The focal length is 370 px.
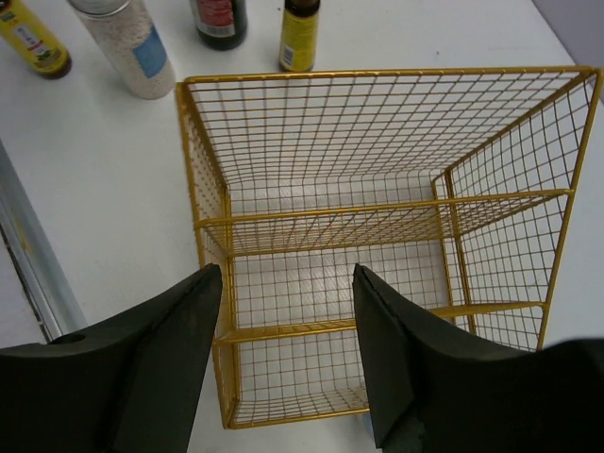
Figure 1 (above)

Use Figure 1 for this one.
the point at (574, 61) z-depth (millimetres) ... 503
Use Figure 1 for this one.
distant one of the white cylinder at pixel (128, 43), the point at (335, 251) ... point at (335, 251)
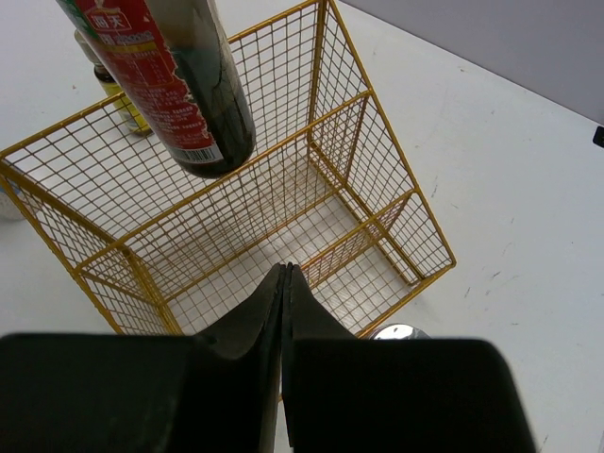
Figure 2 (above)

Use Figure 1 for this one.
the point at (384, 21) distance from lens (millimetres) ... 486
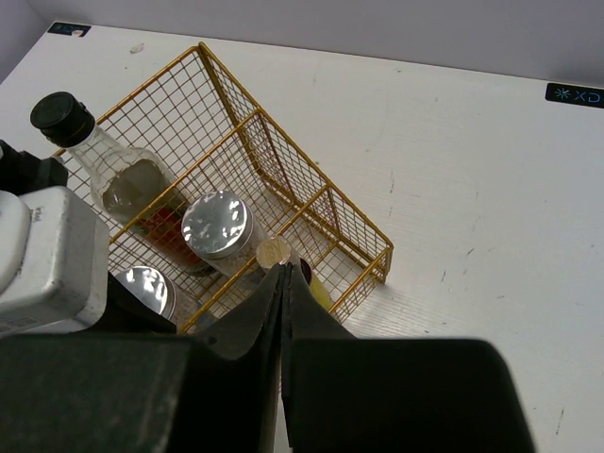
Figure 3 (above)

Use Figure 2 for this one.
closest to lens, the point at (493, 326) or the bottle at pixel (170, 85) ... bottle at pixel (170, 85)
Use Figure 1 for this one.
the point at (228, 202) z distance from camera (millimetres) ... 414
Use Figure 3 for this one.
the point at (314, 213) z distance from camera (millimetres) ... 453
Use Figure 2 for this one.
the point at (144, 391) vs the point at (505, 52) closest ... point at (144, 391)
